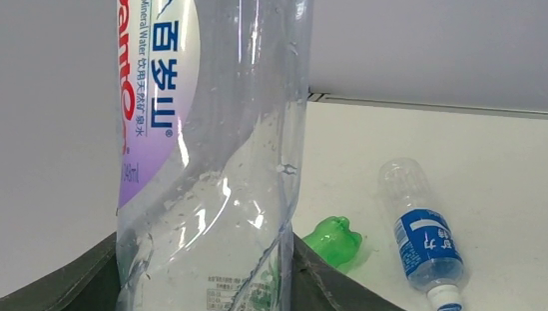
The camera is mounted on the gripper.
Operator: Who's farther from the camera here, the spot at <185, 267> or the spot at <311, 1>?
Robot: The spot at <311, 1> is further.
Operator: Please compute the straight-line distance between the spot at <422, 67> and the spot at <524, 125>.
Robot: About 22.2 cm, straight-line.
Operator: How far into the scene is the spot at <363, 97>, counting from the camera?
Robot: 98.0 cm from the camera.
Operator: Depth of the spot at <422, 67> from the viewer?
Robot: Roughly 85.9 cm from the viewpoint.
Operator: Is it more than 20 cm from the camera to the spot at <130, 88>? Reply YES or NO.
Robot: NO
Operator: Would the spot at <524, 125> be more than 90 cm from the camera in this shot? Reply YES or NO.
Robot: NO
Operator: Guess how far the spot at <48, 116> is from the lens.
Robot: 60.1 cm.
